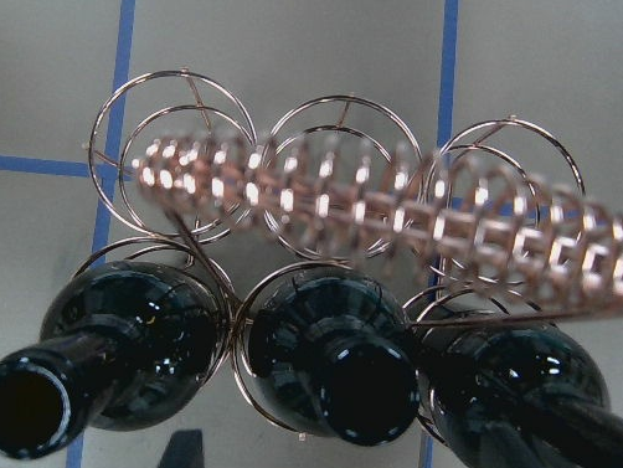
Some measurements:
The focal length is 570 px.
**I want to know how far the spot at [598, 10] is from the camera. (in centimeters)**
43.0 centimeters

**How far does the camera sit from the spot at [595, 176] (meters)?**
0.419 meters

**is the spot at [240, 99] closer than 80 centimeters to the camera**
yes

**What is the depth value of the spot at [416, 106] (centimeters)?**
41.7 centimeters

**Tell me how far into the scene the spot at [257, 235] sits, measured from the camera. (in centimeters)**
40.5 centimeters

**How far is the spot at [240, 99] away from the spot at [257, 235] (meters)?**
0.098 meters

